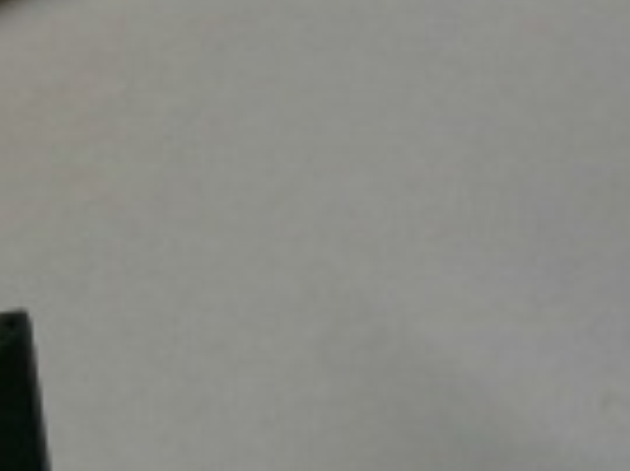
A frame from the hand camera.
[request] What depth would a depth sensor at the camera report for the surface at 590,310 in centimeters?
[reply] 14.5
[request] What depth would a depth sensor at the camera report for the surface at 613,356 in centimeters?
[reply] 13.9
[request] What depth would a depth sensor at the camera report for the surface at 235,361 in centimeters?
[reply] 16.0
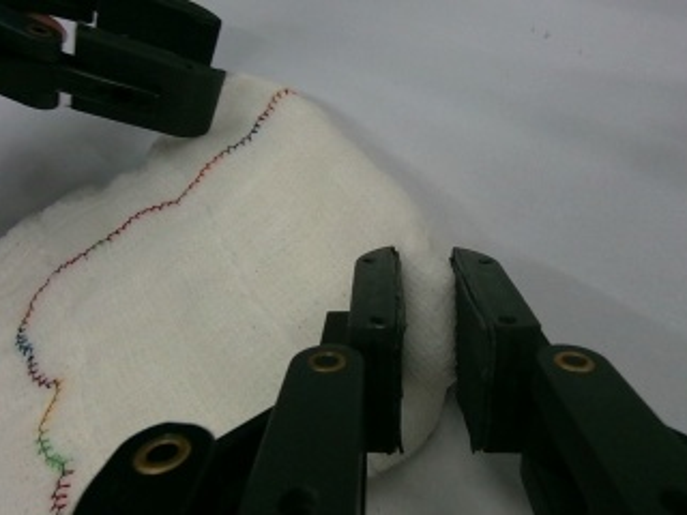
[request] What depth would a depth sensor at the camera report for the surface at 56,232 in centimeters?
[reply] 18.0
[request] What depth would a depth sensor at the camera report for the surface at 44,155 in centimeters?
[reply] 21.5
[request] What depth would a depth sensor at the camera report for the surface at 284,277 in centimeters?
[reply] 12.2
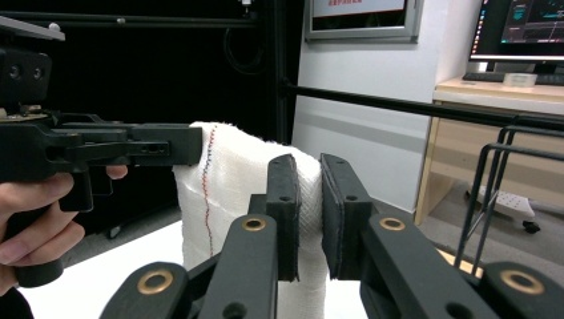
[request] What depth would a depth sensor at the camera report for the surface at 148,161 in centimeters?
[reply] 17.1
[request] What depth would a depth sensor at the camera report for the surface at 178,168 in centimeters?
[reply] 18.6
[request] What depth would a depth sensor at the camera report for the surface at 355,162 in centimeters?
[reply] 168.6
